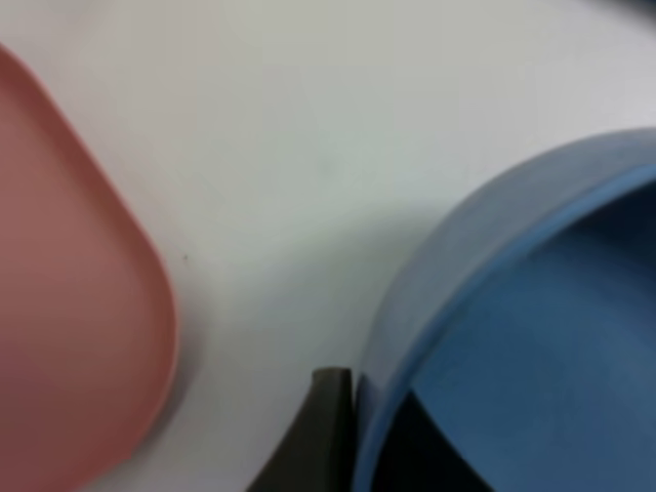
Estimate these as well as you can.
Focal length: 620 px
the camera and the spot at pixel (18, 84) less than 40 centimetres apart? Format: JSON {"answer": true}
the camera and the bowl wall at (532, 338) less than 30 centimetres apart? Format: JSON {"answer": true}
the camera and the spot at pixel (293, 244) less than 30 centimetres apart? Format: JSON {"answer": true}
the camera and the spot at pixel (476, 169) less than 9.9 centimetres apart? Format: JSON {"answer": false}
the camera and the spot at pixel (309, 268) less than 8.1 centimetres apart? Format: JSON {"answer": false}
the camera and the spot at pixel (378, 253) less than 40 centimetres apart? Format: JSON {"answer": true}
